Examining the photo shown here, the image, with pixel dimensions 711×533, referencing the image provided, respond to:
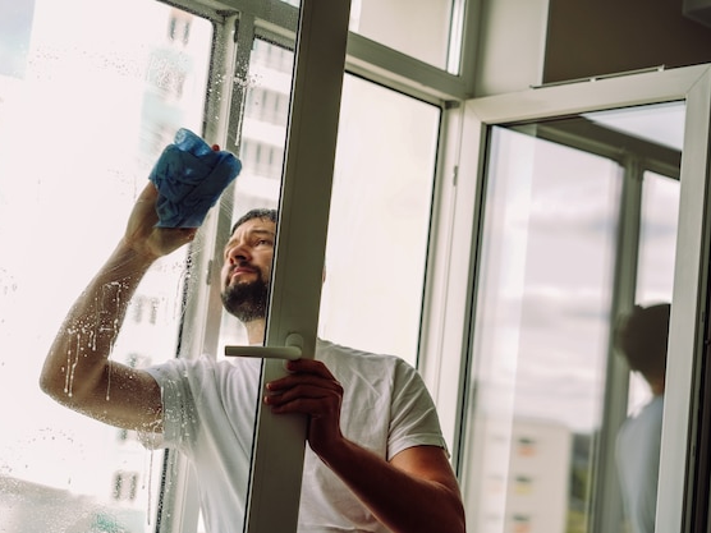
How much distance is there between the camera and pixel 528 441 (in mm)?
2488

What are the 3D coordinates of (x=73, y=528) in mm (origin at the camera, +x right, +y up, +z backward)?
(-415, -386, -1392)

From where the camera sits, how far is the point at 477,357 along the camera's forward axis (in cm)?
260

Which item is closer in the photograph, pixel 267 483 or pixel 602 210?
pixel 267 483

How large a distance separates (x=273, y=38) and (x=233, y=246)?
0.35 metres

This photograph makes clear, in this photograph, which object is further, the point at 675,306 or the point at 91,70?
the point at 675,306

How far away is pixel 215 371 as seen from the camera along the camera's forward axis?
1490mm

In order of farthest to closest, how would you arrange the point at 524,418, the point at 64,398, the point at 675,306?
the point at 524,418, the point at 675,306, the point at 64,398

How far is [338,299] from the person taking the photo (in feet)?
8.23

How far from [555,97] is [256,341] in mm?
1246

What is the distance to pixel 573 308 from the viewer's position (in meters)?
2.44

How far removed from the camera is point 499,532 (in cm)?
250

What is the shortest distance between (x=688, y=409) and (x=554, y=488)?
0.50 m

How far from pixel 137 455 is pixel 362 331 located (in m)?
1.20

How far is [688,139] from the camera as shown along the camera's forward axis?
6.98 ft

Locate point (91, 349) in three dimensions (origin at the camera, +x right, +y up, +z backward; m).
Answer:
(-0.39, -0.12, -1.38)

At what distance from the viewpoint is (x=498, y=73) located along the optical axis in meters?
2.66

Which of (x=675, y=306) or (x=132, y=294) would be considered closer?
(x=132, y=294)

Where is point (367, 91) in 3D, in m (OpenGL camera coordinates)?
(0.03, 0.47, -2.55)

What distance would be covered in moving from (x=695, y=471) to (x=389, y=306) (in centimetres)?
93

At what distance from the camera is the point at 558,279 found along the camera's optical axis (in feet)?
8.13

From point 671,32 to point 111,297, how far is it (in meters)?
2.12

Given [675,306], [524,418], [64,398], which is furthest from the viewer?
[524,418]
